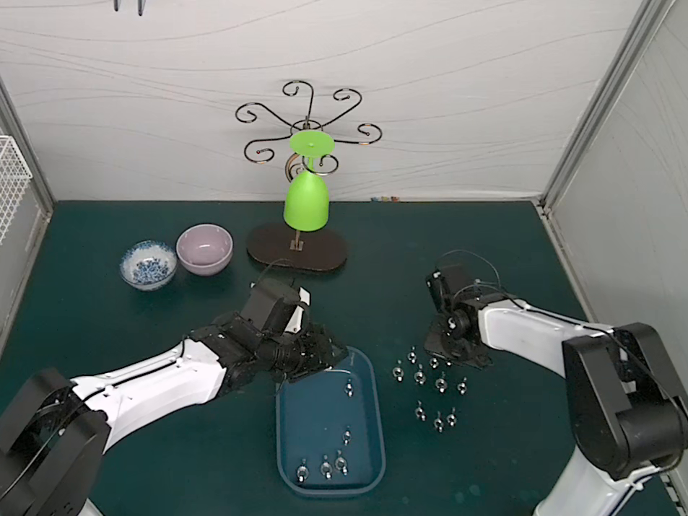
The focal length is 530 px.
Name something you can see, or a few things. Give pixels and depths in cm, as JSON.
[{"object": "teal plastic storage box", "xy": [331, 421], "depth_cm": 89.6}, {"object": "green plastic goblet", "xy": [307, 193], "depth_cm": 92.7}, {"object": "black metal cup stand", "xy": [305, 241], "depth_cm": 113.7}, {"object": "pink bowl", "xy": [206, 250], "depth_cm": 110.3}, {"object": "blue patterned small bowl", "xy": [146, 266], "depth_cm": 110.4}]
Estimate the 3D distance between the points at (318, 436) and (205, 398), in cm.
33.5
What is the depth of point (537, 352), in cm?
61.0
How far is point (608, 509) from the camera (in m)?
0.574
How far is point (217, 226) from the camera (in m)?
1.113
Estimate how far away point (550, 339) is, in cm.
58.2
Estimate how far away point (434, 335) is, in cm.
90.0
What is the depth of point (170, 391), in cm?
54.9
